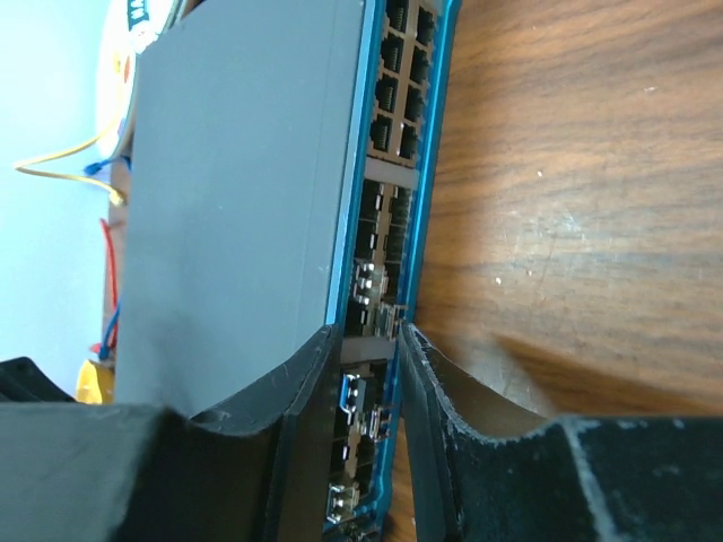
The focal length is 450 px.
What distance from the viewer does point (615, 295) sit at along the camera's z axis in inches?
4.87

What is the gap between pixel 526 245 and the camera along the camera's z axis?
14.4cm

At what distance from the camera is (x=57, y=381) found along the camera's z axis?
2.061 feet

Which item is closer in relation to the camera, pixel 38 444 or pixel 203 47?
pixel 38 444

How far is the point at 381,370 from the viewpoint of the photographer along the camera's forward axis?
0.172 meters

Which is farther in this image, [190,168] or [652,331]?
[190,168]

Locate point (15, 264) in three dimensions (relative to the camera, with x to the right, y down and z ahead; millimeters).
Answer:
(-475, -18, 587)

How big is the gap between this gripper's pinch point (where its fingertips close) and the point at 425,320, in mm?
35

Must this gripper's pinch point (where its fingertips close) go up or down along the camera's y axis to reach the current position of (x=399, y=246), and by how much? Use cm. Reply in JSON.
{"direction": "up", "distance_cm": 3.0}

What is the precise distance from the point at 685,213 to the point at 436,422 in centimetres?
9.1

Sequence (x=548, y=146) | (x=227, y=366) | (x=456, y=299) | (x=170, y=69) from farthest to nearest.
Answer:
(x=170, y=69)
(x=227, y=366)
(x=456, y=299)
(x=548, y=146)

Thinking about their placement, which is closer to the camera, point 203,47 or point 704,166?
point 704,166

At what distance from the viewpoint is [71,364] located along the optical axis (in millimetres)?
639

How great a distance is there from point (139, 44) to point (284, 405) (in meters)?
0.464

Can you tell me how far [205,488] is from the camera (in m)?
0.042

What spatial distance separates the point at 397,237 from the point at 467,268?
0.095 feet

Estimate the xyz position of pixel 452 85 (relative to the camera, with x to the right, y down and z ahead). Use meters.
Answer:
(0.031, -0.073, 0.168)

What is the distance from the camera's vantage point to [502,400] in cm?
8.3

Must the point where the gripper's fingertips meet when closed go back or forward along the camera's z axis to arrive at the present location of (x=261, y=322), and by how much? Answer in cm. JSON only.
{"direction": "forward", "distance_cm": 3.8}

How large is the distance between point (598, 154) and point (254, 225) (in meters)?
0.135

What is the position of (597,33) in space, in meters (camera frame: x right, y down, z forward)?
(0.066, -0.072, 0.129)

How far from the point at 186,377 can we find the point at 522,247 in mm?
196

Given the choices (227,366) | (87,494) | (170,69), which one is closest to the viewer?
(87,494)

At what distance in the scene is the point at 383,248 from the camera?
165 millimetres

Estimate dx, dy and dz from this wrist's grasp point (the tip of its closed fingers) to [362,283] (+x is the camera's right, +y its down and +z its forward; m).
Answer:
(-0.002, -0.016, 0.004)

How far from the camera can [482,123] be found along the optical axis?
0.158 metres

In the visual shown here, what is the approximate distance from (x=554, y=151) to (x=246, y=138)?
13.3cm
